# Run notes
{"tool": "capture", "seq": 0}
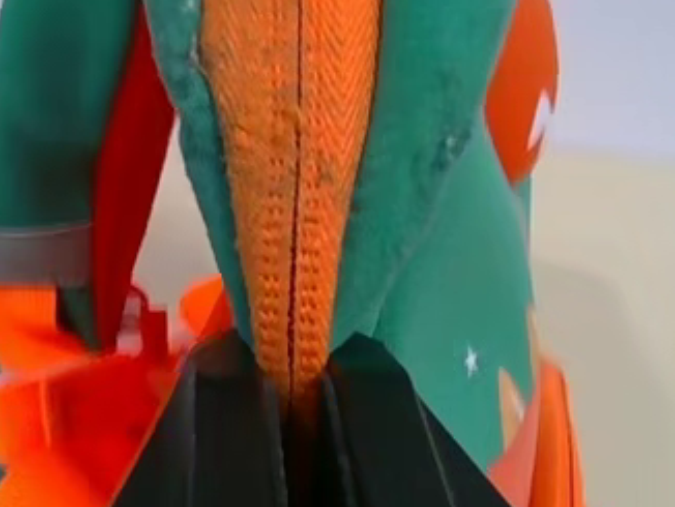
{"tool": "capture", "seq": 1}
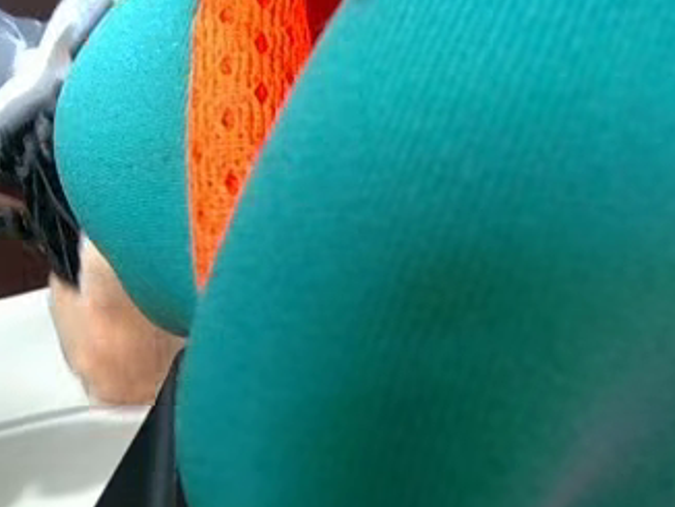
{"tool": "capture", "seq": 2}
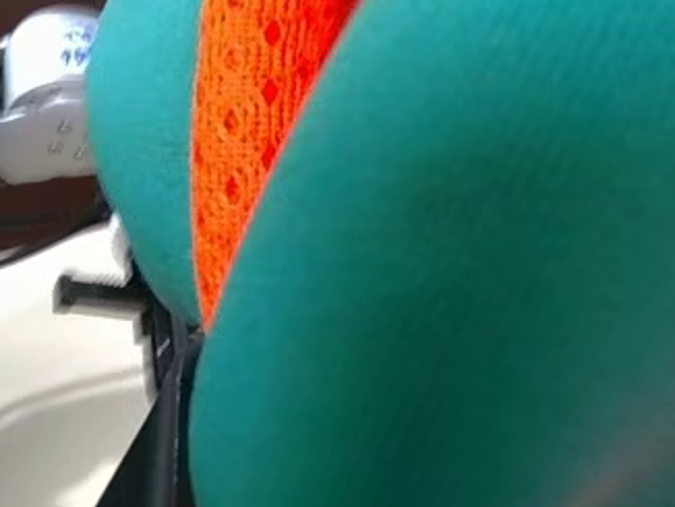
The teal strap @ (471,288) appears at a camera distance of 54 millimeters.
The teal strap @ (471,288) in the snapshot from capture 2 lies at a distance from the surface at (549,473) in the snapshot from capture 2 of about 15 millimeters.
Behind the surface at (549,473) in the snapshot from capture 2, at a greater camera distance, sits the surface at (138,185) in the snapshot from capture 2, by 28 millimeters.
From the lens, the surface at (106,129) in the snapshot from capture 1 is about 88 millimeters away.
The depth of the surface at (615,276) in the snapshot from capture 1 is 56 millimeters.
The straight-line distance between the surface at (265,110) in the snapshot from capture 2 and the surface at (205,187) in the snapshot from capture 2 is 9 millimeters.
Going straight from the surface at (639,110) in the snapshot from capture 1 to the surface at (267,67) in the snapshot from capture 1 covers 29 millimeters.
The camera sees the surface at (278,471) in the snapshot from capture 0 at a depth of 65 millimeters.
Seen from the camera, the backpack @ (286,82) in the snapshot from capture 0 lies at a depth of 80 millimeters.
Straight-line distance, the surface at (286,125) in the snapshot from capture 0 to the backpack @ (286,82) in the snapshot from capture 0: 4 millimeters.
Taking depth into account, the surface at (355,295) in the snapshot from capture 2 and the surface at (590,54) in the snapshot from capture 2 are 20 millimeters apart.
